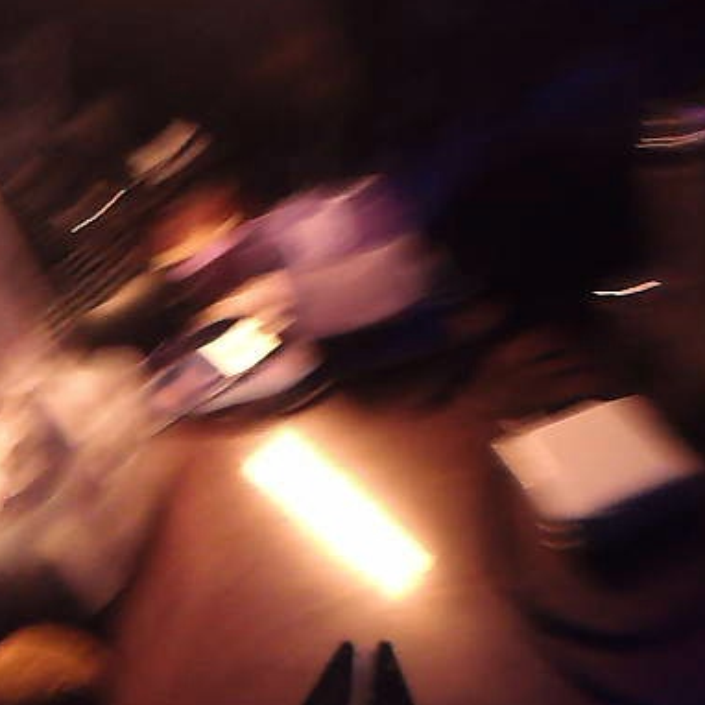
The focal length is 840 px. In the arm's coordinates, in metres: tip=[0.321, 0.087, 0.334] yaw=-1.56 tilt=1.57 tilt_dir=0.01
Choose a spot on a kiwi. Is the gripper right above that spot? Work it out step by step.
Kiwi: pixel (28, 669)
Spot straight below the gripper: below the image
Gap right in the image ≈ -0.235 m
Gap up in the image ≈ 0.195 m
Image right, in the arm's axes = (cos(yaw), sin(yaw)) = (cos(-1.56), sin(-1.56)) = (0.011, -1.000)
Image up, in the arm's axes = (-sin(yaw), cos(yaw)) = (1.000, 0.011)
Move = gap right × image right + gap up × image up = -0.235 × (0.011, -1.000) + 0.195 × (1.000, 0.011) = (0.192, 0.237) m
Target = tip + move = (0.321, 0.087) + (0.192, 0.237) = (0.513, 0.324) m
Distance to move = √(0.192² + 0.237²) = 0.305 m
Lined up (within 0.02 m)? 0.305 ≥ 0.02, so no
